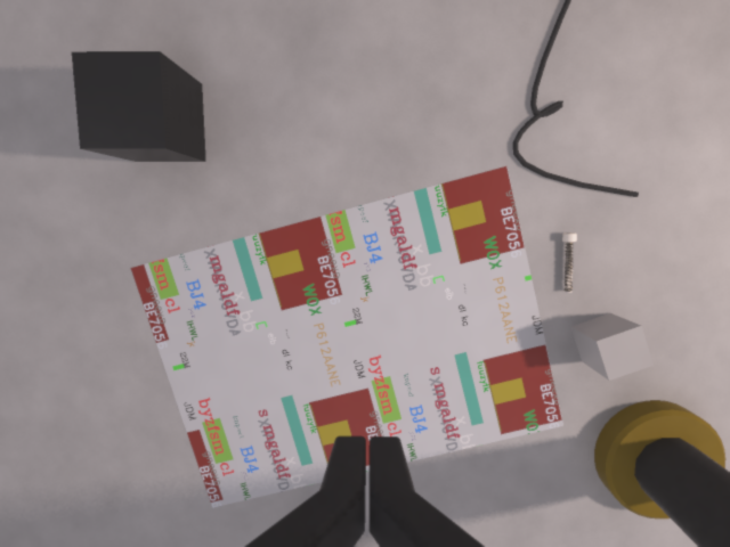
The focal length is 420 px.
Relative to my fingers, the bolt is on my right.
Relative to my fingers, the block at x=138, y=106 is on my left.
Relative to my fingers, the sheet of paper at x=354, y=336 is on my left.
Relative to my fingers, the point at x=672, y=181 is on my right.
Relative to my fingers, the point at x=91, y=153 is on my left.
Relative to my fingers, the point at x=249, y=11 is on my left.
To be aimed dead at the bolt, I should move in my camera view up.
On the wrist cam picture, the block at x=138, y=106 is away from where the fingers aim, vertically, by 142 mm up.
